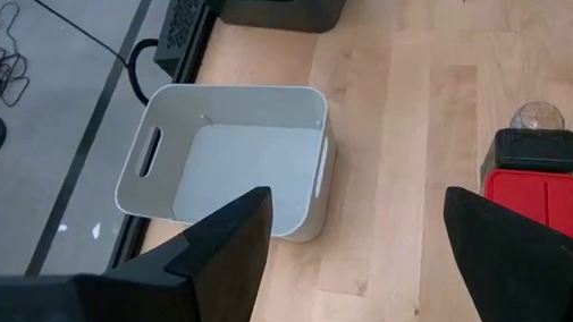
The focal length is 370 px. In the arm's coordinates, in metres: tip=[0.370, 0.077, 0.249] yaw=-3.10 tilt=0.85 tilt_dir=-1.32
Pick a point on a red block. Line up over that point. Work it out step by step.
Red block: pixel (544, 196)
Going straight down, the gripper lands at: (400, 291)
Offset right in the picture ≈ 0.108 m
Offset up in the picture ≈ 0.051 m
Picture right, in the arm's axes = (cos(yaw), sin(yaw)) = (cos(-3.10), sin(-3.10)) = (-0.999, -0.042)
Picture up, in the arm's axes = (-sin(yaw), cos(yaw)) = (0.042, -0.999)
Move = offset right × picture right + offset up × picture up = 0.108 × (-0.999, -0.042) + 0.051 × (0.042, -0.999) = (-0.106, -0.055) m
Target = tip + move = (0.370, 0.077) + (-0.106, -0.055) = (0.264, 0.022) m
Length of the move = √((-0.106)² + (-0.055)²) = 0.119 m
Already lined up (within 0.02 m)? 0.119 ≥ 0.02, so no
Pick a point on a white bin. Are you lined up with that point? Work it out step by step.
White bin: pixel (228, 140)
Going straight down, the gripper lands at: (400, 291)
Offset right in the picture ≈ -0.182 m
Offset up in the picture ≈ 0.169 m
Picture right, in the arm's axes = (cos(yaw), sin(yaw)) = (cos(-3.10), sin(-3.10)) = (-0.999, -0.042)
Picture up, in the arm's axes = (-sin(yaw), cos(yaw)) = (0.042, -0.999)
Move = offset right × picture right + offset up × picture up = -0.182 × (-0.999, -0.042) + 0.169 × (0.042, -0.999) = (0.189, -0.161) m
Target = tip + move = (0.370, 0.077) + (0.189, -0.161) = (0.559, -0.084) m
Length of the move = √(0.189² + (-0.161)²) = 0.248 m
Lined up (within 0.02 m)? 0.248 ≥ 0.02, so no
